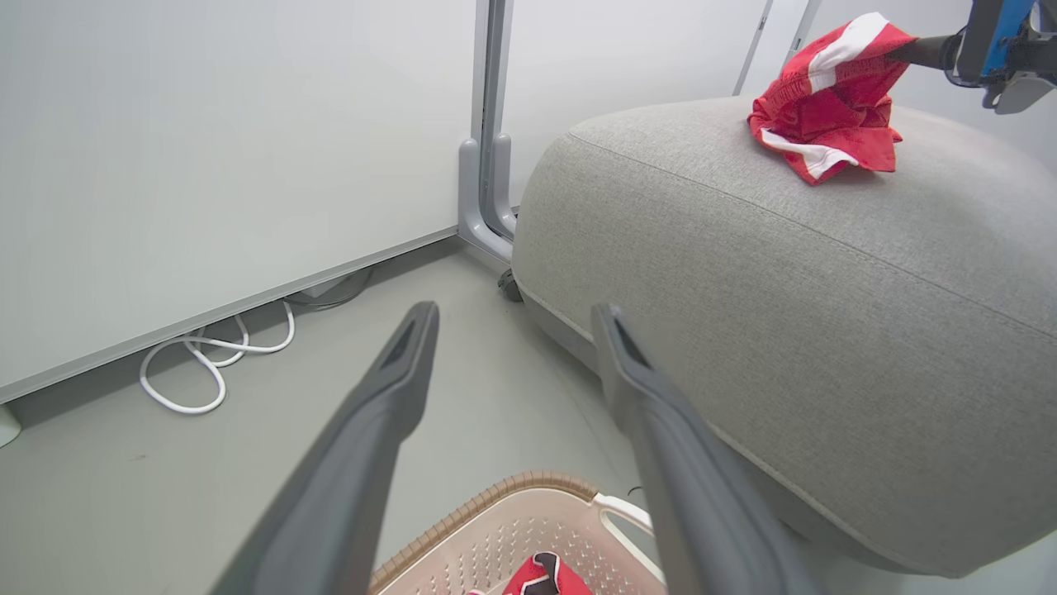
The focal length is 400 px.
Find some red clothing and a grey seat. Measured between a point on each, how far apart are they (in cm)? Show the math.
Red clothing: at (823, 108), depth ≈ 36.0 cm
Grey seat: at (838, 304), depth ≈ 29.6 cm
Offset across the image ≈ 18.1 cm
Depth offset = 36.0 - 29.6 = 6.4 cm
Total distance = √(offset across the image² + depth offset²) = √(18.1² + 6.4²) = 19.2 cm
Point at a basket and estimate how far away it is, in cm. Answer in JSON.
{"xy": [541, 513], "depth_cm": 31.9}
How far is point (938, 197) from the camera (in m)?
0.327
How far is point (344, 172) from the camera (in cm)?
56.3
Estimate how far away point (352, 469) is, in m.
0.064
